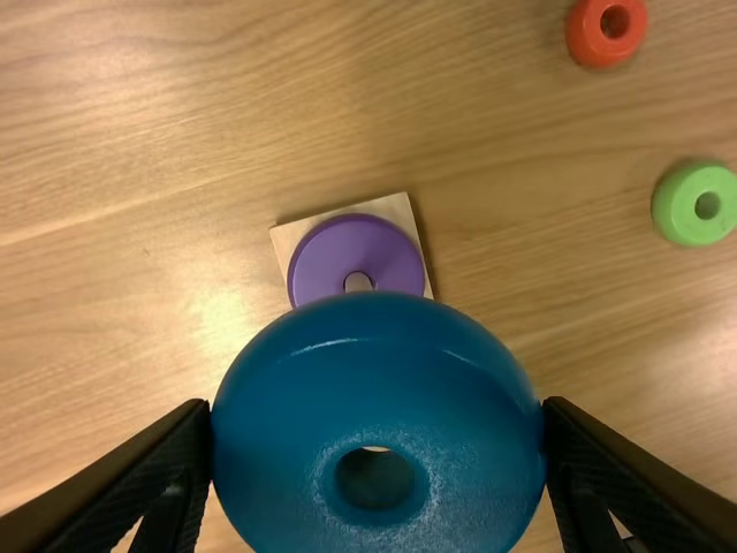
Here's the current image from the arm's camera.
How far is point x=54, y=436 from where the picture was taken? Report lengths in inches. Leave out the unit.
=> 11.6
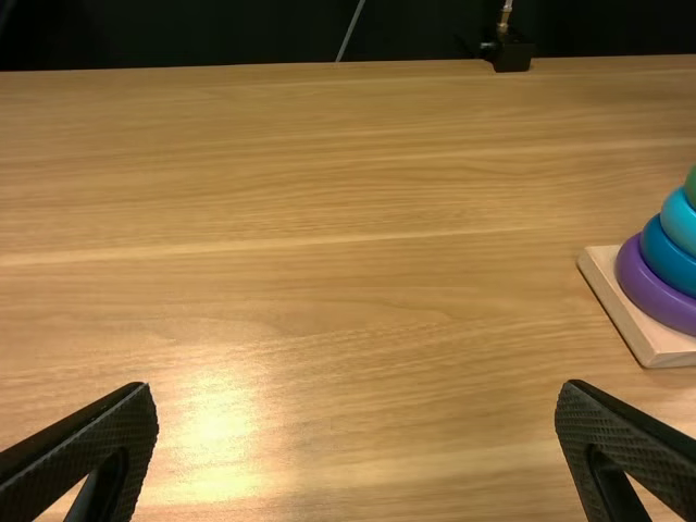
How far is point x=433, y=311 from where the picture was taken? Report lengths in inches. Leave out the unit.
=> 10.5
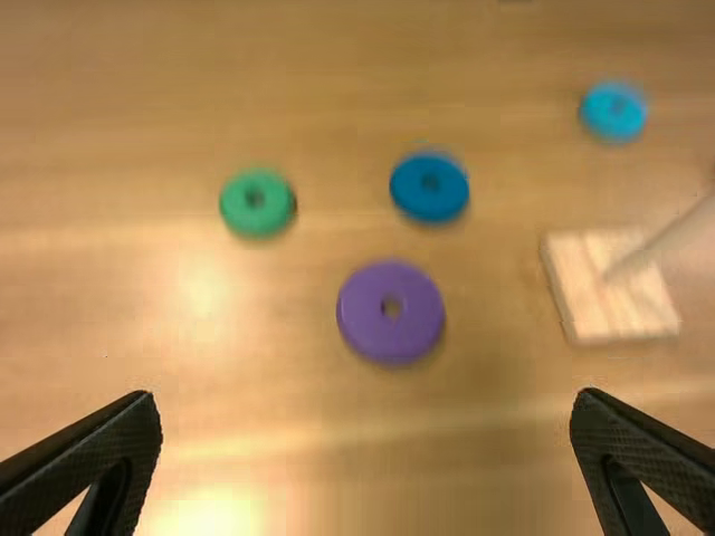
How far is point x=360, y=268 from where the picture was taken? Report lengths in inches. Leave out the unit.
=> 13.4
